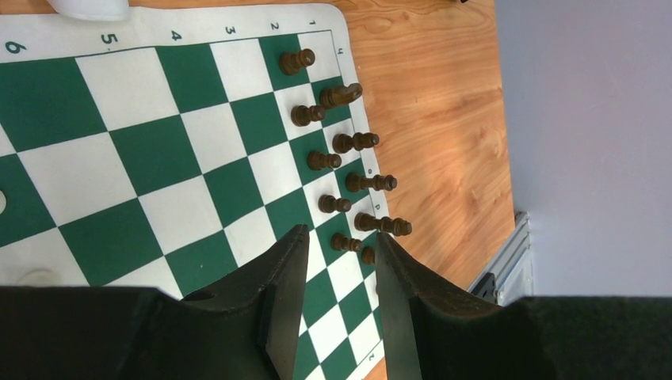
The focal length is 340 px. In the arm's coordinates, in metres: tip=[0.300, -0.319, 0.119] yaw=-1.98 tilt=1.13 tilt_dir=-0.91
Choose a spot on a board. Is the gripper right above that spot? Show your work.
Board: pixel (159, 182)
Spot straight below the gripper: (225, 224)
Error right in the image ≈ -0.042 m
Error up in the image ≈ 0.024 m
Image right, in the arm's axes = (cos(yaw), sin(yaw)) = (cos(-1.98), sin(-1.98)) = (-0.398, -0.917)
Image up, in the arm's axes = (-sin(yaw), cos(yaw)) = (0.917, -0.398)
Move = error right × image right + error up × image up = -0.042 × (-0.398, -0.917) + 0.024 × (0.917, -0.398) = (0.039, 0.029) m
New position = tip + move = (0.300, -0.319) + (0.039, 0.029) = (0.339, -0.290) m
Length of the move = √(0.039² + 0.029²) = 0.049 m
Lined up (within 0.02 m)? 0.049 ≥ 0.02, so no
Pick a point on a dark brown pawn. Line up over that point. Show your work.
Dark brown pawn: pixel (295, 61)
Spot straight below the gripper: (225, 224)
Error right in the image ≈ 0.040 m
Error up in the image ≈ 0.118 m
Image right, in the arm's axes = (cos(yaw), sin(yaw)) = (cos(-1.98), sin(-1.98)) = (-0.398, -0.917)
Image up, in the arm's axes = (-sin(yaw), cos(yaw)) = (0.917, -0.398)
Move = error right × image right + error up × image up = 0.040 × (-0.398, -0.917) + 0.118 × (0.917, -0.398) = (0.092, -0.084) m
New position = tip + move = (0.300, -0.319) + (0.092, -0.084) = (0.392, -0.403) m
Length of the move = √(0.092² + (-0.084)²) = 0.125 m
Lined up before moving (within 0.02 m)? 0.125 ≥ 0.02, so no
